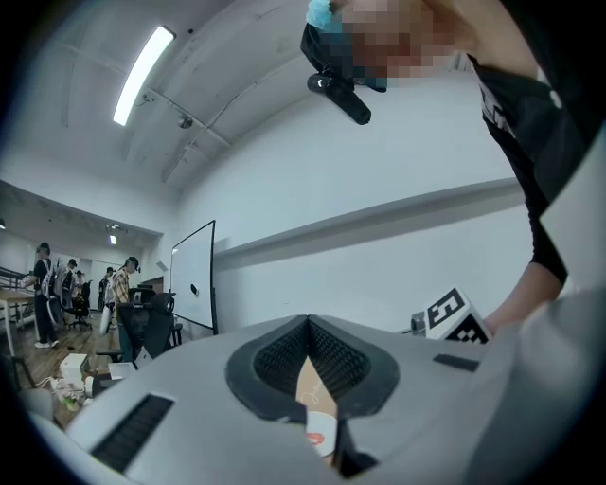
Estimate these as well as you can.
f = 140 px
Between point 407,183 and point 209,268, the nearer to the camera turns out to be point 407,183.
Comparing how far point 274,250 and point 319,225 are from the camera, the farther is point 274,250.
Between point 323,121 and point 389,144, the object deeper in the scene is point 323,121.
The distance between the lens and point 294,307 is 1.003 meters.
